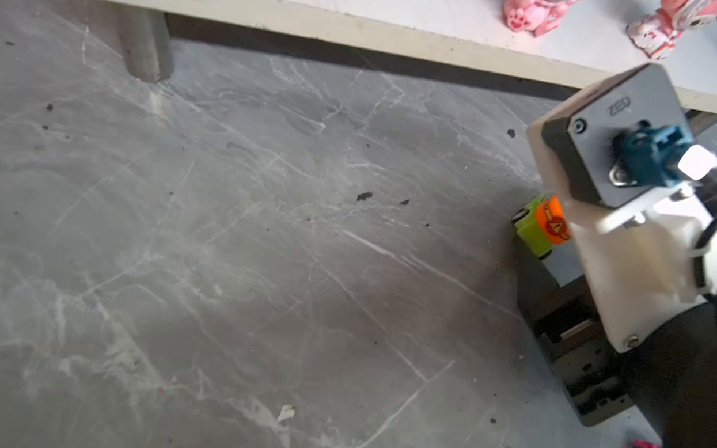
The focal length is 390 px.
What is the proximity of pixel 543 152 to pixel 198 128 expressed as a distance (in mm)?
174

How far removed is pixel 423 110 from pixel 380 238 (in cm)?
10.4

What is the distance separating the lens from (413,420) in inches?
7.28

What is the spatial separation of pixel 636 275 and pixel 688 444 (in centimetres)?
9.2

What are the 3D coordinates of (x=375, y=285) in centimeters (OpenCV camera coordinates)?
(1.0, 3.2, 21.0)

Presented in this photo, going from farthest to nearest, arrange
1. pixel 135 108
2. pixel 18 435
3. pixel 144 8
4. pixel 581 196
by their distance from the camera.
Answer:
pixel 135 108, pixel 144 8, pixel 18 435, pixel 581 196

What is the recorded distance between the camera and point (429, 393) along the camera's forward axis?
19.3cm

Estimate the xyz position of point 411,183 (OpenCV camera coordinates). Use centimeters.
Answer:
(3.4, -2.3, 24.6)

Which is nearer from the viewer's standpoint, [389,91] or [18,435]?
[18,435]

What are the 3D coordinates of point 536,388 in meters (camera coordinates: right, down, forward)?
(0.104, 0.090, 0.210)

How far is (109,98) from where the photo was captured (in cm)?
21.3

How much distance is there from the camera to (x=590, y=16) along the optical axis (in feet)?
0.90

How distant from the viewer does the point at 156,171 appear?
0.20 metres

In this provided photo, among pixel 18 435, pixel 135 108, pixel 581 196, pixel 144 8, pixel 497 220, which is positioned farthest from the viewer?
pixel 497 220

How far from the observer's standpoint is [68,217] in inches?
7.22

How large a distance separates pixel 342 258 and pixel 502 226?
116 mm

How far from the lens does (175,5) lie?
0.589 ft

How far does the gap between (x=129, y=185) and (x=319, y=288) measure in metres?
0.10

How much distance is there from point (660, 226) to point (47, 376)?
0.809ft

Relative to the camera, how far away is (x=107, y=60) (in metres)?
0.22

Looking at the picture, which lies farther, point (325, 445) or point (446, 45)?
point (446, 45)

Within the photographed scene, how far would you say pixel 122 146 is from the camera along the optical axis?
8.02 inches

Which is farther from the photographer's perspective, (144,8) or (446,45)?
(446,45)
